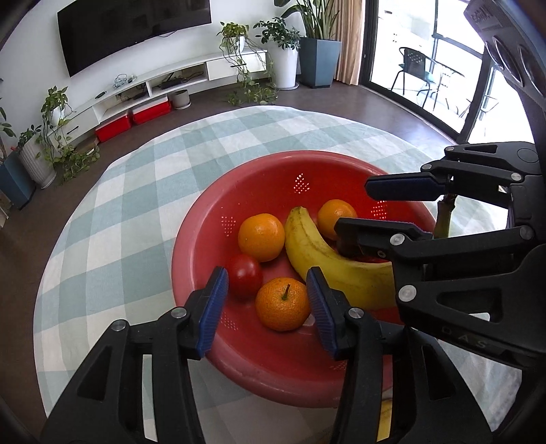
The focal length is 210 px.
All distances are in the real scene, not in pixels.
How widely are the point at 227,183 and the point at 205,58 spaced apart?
68.74 inches

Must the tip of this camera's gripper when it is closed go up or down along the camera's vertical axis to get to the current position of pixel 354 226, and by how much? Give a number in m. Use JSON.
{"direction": "up", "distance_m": 0.031}

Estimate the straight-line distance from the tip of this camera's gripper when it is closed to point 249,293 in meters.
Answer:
0.022

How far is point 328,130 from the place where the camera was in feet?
1.040

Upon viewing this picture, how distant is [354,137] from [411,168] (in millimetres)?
106

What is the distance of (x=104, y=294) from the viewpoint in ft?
0.500

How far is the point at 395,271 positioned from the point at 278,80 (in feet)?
6.676

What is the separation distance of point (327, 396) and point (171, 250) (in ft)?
0.580

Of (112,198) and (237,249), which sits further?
(112,198)

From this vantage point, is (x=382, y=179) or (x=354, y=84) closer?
(x=382, y=179)

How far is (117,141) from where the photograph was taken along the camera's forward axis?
4.323ft

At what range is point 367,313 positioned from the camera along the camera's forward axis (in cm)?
7.2

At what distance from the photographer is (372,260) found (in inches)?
5.52

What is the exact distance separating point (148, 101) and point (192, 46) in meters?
0.641

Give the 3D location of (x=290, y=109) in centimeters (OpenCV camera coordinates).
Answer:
(4.8, -21.6, 37.5)

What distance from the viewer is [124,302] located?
151 millimetres

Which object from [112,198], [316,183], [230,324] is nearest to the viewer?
[230,324]

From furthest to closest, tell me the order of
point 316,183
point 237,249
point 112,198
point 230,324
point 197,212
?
point 112,198
point 316,183
point 237,249
point 197,212
point 230,324

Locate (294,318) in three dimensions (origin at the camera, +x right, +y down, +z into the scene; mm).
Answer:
(18, 63, 124)

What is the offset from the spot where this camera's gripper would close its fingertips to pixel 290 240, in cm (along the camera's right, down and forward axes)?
(2.0, -1.8, 3.3)

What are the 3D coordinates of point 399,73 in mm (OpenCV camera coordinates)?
(1552, -1698, 1636)

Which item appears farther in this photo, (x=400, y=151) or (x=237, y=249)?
(x=400, y=151)

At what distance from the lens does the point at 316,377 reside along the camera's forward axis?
0.083 metres

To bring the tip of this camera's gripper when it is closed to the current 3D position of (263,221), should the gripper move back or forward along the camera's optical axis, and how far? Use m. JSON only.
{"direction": "forward", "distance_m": 0.030}

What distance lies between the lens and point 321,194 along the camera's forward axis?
0.193 m

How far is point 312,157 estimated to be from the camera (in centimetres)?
18.2

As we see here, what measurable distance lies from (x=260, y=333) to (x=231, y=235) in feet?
0.255
